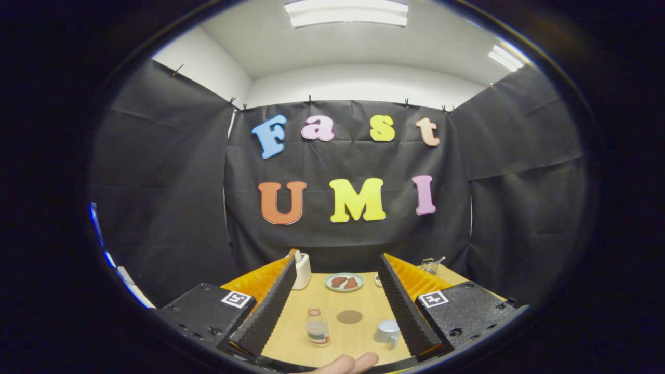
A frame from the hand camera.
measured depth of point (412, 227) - 1.026 m
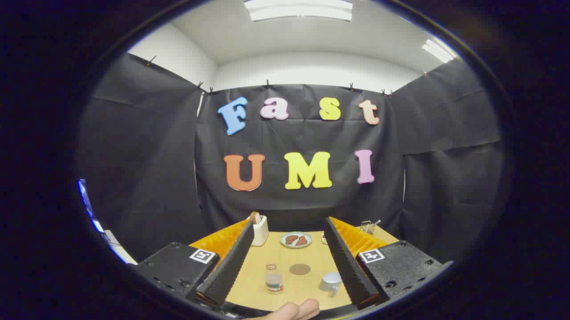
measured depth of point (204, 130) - 1.057 m
